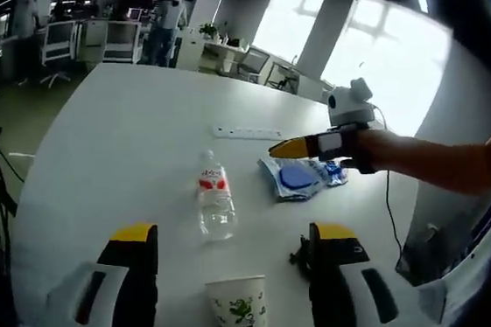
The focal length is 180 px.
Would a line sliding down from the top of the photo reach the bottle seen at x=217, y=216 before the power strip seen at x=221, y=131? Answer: no
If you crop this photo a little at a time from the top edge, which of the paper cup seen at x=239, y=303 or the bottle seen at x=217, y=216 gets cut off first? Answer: the bottle
